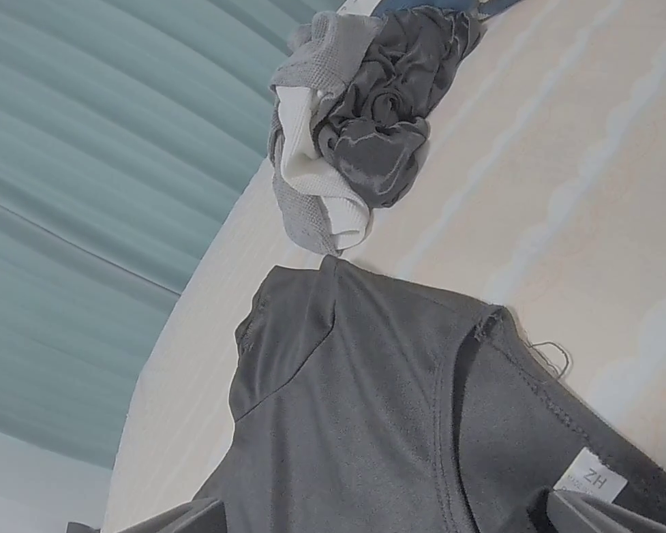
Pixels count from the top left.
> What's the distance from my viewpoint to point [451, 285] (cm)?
~19.4 centimetres
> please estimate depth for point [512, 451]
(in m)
~0.114 metres
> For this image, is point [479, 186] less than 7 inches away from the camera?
no
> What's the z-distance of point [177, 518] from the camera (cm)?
~7.0 centimetres
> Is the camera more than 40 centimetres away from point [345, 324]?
no
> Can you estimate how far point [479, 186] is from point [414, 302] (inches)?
~3.6 inches
